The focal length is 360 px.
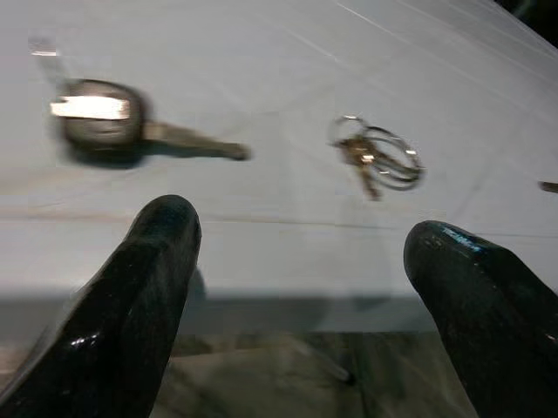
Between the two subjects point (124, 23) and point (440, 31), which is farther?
point (440, 31)

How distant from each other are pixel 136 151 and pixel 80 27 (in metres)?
0.106

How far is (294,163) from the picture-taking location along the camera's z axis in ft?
0.574

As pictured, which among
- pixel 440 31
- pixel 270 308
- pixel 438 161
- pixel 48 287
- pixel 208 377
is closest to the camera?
pixel 48 287

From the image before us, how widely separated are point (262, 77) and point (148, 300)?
7.13 inches

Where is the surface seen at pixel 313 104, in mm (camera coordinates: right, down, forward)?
(17, -64, 212)

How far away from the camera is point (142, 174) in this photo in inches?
5.64

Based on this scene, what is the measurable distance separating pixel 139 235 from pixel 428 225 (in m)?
0.074

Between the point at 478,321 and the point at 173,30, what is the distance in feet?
0.761

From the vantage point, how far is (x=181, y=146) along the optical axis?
156mm

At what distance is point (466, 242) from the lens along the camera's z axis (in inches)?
3.28

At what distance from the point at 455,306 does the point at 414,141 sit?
0.156m

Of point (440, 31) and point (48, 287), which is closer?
point (48, 287)

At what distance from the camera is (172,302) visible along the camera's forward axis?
0.253 ft

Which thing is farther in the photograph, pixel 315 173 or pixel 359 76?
pixel 359 76

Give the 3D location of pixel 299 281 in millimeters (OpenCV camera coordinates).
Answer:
(5, 27, 135)

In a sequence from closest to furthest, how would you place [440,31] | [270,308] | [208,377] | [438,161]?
[270,308], [438,161], [440,31], [208,377]

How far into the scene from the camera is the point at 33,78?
0.514ft

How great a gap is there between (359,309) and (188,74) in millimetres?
153

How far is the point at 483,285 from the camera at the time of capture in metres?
0.072

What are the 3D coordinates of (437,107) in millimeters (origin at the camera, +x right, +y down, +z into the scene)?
(109, -75, 256)

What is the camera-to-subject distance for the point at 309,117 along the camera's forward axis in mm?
202

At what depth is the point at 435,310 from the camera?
8.9 centimetres
